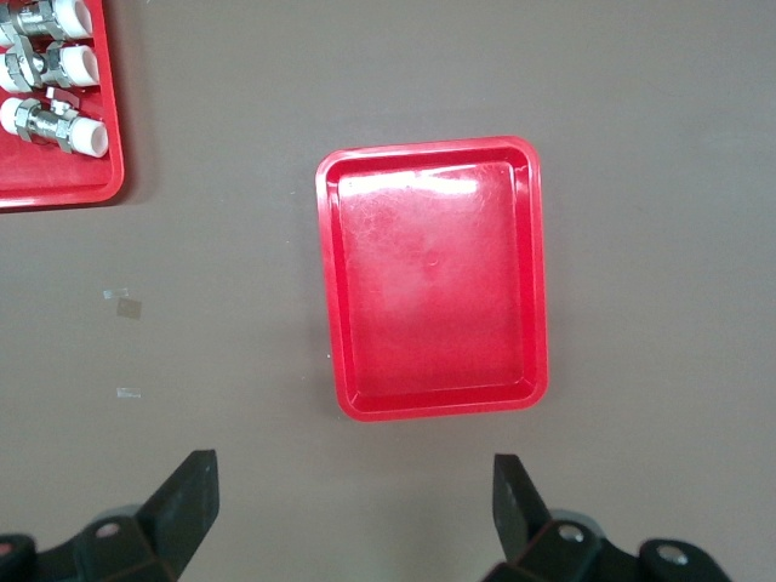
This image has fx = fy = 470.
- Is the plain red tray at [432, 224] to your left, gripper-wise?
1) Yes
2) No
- 2)
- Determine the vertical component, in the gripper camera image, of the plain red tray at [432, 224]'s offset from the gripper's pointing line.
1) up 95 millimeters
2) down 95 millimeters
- 1)
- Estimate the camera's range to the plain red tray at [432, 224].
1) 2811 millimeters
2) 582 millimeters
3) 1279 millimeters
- 2)
